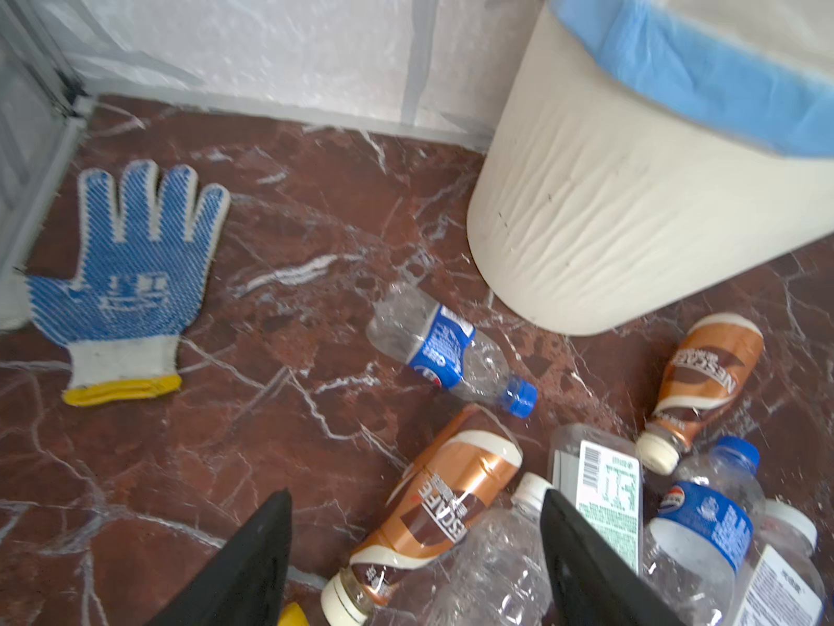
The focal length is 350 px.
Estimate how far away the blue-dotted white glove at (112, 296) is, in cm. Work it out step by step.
Physical size: about 21.7 cm
Edges: (83, 406), (150, 160)
Apparent size = sqrt((150 - 83)^2 + (406 - 160)^2) = 255 px
Distance from the camera = focal length * physical size / apparent size = 350 * 21.7 / 255 = 29.8 cm
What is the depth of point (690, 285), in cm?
25.8
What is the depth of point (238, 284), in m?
0.32
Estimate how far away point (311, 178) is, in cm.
38.3
